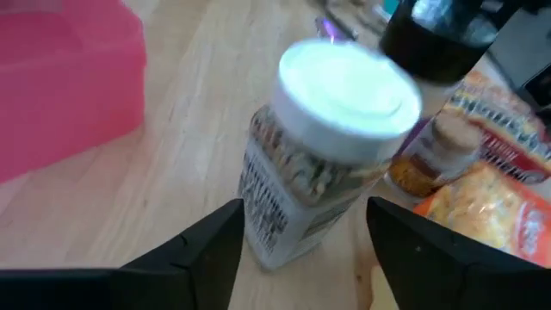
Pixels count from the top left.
[request] how do i move the hand so it points straight at the white-lidded spice jar at column 323, row 159, left/right and up/down
Report lengths in cm. Return JSON. Use signs: + is left and down.
[reply] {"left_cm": -0.4, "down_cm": -2.5}
